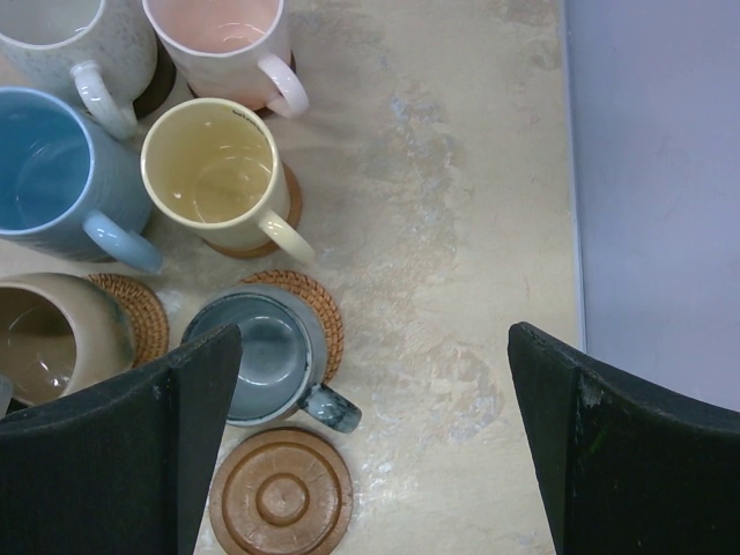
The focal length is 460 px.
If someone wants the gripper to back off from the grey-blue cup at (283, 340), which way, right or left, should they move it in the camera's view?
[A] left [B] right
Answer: [B]
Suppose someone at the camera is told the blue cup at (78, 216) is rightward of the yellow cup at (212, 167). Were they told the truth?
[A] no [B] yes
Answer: [A]
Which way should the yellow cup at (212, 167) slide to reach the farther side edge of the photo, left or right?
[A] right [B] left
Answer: [A]
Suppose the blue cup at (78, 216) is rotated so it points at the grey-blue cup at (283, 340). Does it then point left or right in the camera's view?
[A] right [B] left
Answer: [A]
